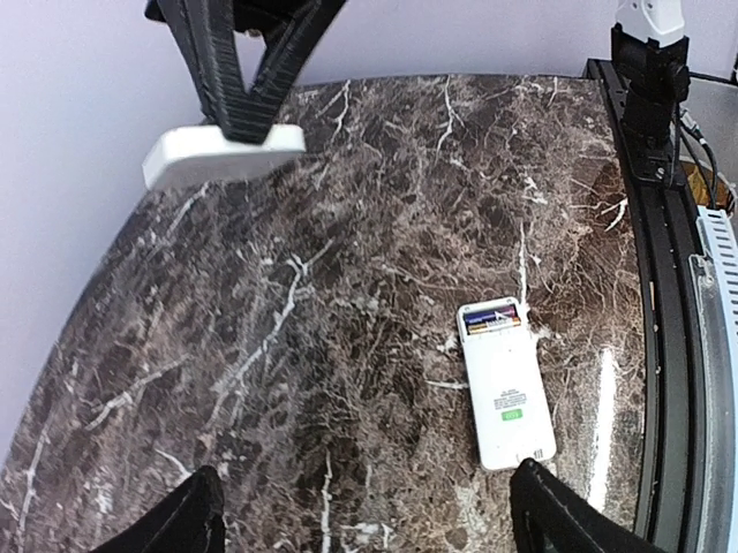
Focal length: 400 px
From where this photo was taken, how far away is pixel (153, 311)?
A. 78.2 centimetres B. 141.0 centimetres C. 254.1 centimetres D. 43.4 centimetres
D.
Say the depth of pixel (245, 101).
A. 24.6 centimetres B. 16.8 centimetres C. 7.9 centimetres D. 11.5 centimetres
D.
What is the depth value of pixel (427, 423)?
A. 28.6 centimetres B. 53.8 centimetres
A.
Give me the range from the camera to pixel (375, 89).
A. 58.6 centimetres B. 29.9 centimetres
A.
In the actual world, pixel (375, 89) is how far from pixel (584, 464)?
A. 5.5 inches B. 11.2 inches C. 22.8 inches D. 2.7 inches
C.
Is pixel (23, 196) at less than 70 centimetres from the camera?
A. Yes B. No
A.
